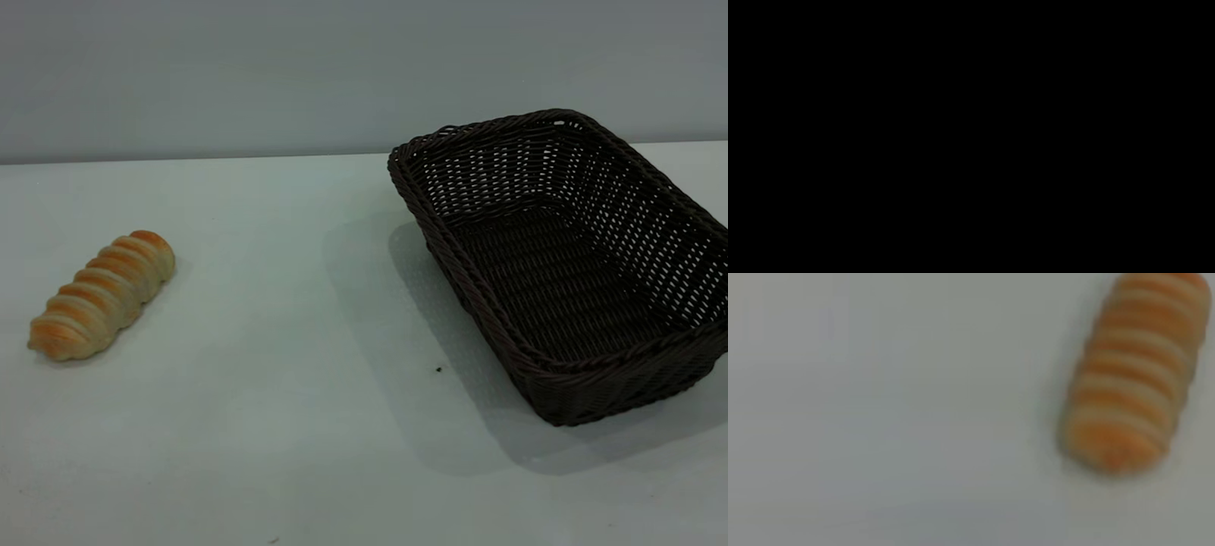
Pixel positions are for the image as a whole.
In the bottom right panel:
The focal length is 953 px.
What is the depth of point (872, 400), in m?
0.547
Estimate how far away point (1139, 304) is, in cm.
54.9
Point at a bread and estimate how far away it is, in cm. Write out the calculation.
Location: (1137, 367)
Endpoints: (1084, 348), (1191, 384)
Size in pixels = sqrt((1191 - 1084)^2 + (384 - 348)^2) = 113 px
Real size: about 6.3 cm
Distance = focal length * real size / size in pixels = 953 * 6.3 / 113 = 53.1 cm
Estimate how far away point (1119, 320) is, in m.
0.546
